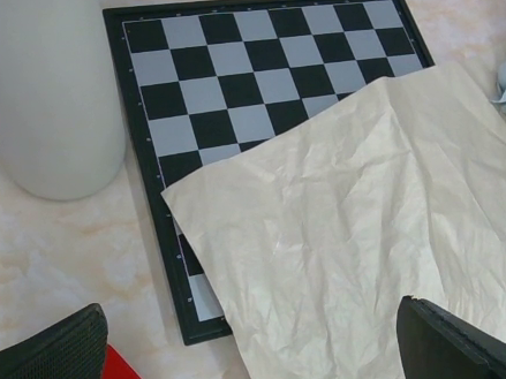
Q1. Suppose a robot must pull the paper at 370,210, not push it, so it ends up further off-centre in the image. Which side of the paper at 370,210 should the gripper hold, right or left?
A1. right

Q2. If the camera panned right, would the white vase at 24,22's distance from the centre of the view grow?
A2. yes

